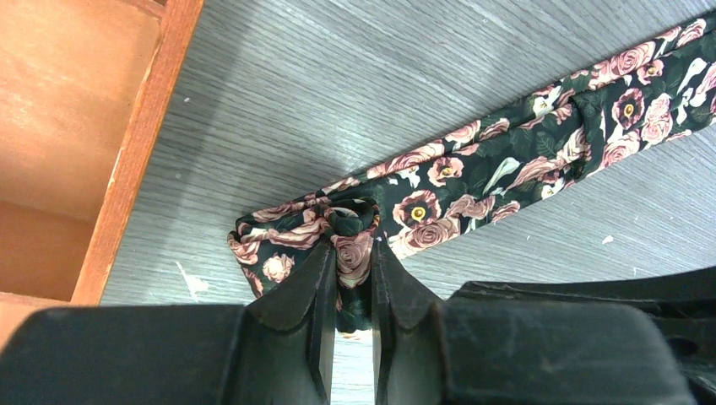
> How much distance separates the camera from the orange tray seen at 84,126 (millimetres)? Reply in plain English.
Measured from the camera, the orange tray seen at 84,126 is 121 mm away.
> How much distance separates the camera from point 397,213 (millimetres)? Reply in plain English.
Measured from the camera, point 397,213 is 175 mm away.
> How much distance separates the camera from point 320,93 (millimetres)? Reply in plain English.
Measured from the camera, point 320,93 is 148 mm away.
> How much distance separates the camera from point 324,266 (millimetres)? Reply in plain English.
Measured from the camera, point 324,266 is 112 mm away.
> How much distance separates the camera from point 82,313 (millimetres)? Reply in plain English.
Measured from the camera, point 82,313 is 33 mm away.
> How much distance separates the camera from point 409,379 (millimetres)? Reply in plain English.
Measured from the camera, point 409,379 is 54 mm away.
